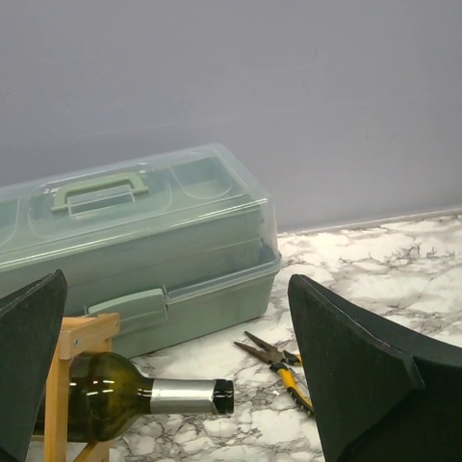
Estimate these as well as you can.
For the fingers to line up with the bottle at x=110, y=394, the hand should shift 6.2 cm left.
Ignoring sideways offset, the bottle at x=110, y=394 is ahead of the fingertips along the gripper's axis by 1.7 cm.
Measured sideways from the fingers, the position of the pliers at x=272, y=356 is 11.4 cm right.
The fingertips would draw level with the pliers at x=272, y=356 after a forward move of 12.0 cm.
